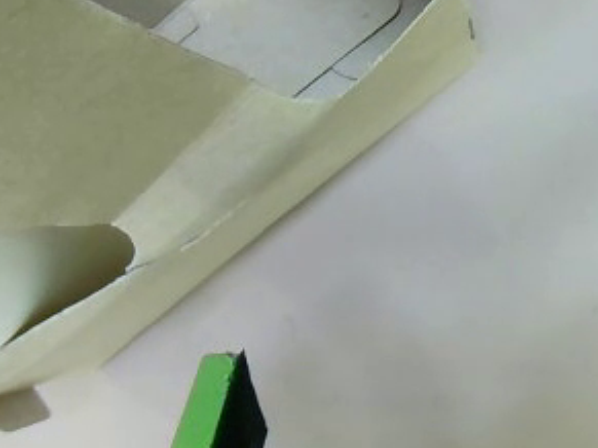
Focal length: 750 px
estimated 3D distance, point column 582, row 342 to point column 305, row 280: 0.09 m.
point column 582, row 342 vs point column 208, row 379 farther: Point column 582, row 342.
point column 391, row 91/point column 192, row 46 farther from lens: Point column 192, row 46.
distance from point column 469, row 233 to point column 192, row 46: 0.12 m.
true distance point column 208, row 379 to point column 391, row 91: 0.11 m.
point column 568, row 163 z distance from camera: 0.22 m.
